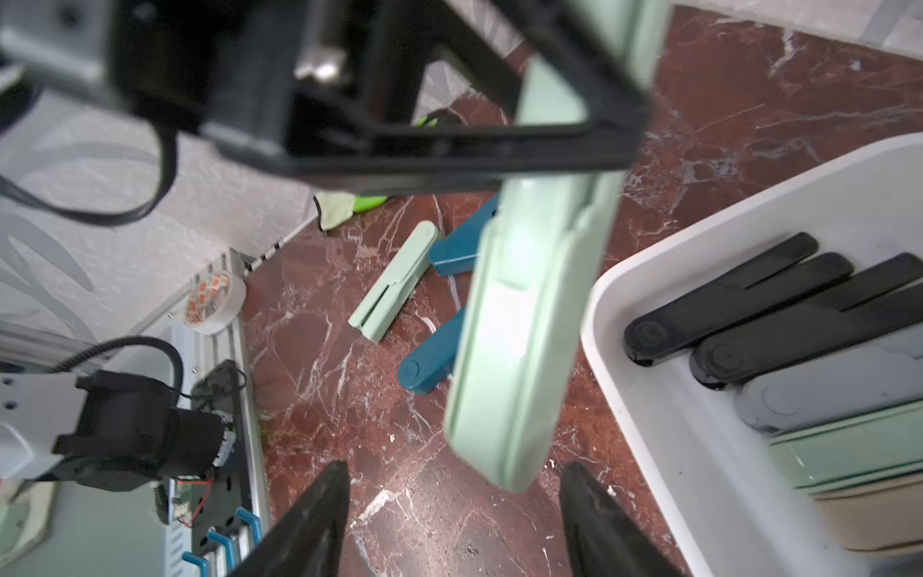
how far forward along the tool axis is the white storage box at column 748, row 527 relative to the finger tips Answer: 5.6 centimeters more.
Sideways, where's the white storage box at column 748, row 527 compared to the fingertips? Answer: That's 18.3 centimeters right.
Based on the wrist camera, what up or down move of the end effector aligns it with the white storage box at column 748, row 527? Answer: That's 12.3 centimeters down, gripper frame.
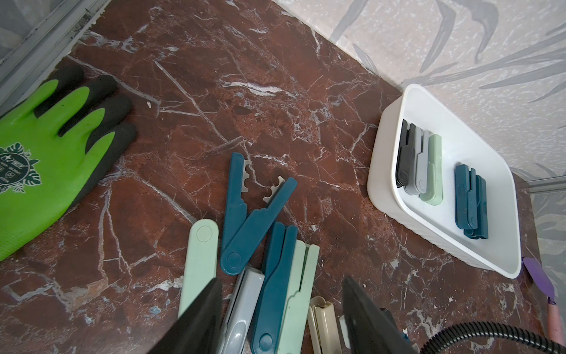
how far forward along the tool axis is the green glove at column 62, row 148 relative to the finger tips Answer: 12.6 centimeters more.
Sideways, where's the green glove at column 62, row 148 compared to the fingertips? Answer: That's 22.0 centimeters left.
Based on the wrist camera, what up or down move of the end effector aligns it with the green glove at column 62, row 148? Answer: That's 2.2 centimeters up, gripper frame.
